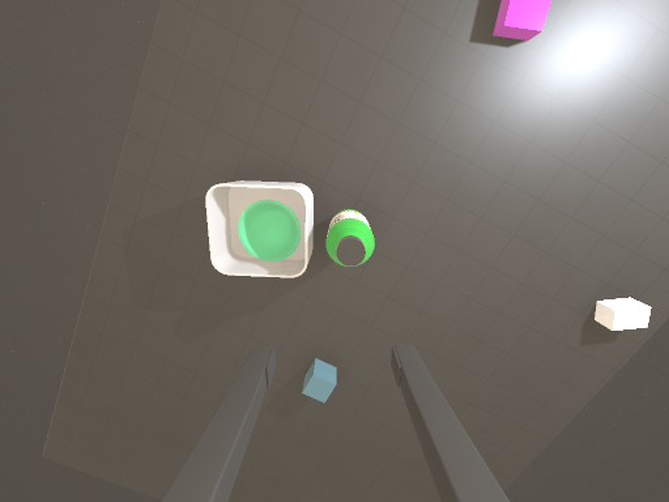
Q1. What's the depth of the cube at (320, 381) in this frame? In inches, please. Answer in JSON.
A1. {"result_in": 17.1}

Q2. What's the camera's distance to the block at (622, 314)? In inches, please. Answer in JSON.
A2. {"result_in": 15.7}

Q3. Let me know the depth of the bowl at (269, 230). In inches, please. Answer in JSON.
A3. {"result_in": 15.9}

Q4. dist the bowl at (269, 230) to the block at (622, 314)? In inches, please. Answer in JSON.
A4. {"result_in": 19.7}

